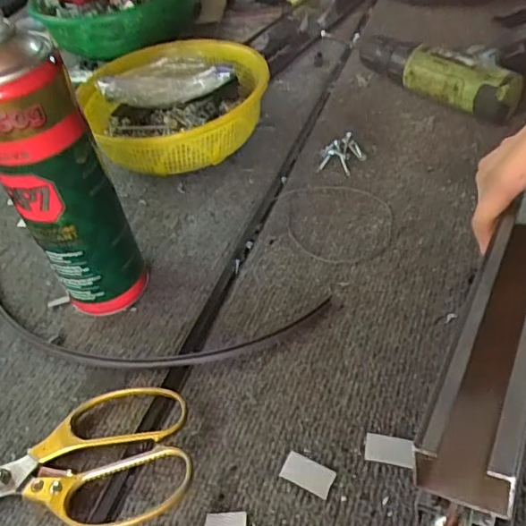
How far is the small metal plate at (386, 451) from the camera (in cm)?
32.8
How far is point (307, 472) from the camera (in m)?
0.32
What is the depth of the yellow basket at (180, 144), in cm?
56.2
